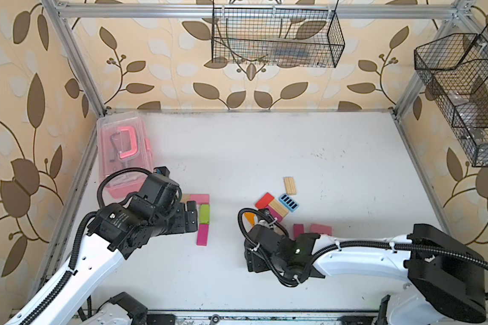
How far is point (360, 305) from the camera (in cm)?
79.6
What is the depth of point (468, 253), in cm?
47.1
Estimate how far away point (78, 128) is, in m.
1.071
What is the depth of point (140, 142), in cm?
97.9
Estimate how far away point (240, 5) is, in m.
0.924
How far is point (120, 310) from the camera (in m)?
0.642
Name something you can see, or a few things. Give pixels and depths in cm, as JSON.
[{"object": "silver wrench on rail", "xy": [215, 320], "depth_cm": 77.3}]
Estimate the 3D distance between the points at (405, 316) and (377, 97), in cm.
84.3
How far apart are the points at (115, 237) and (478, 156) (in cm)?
74.0
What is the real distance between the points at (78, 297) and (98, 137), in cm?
64.5
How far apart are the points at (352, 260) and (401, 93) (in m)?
0.885
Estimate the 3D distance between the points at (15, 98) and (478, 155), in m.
1.091
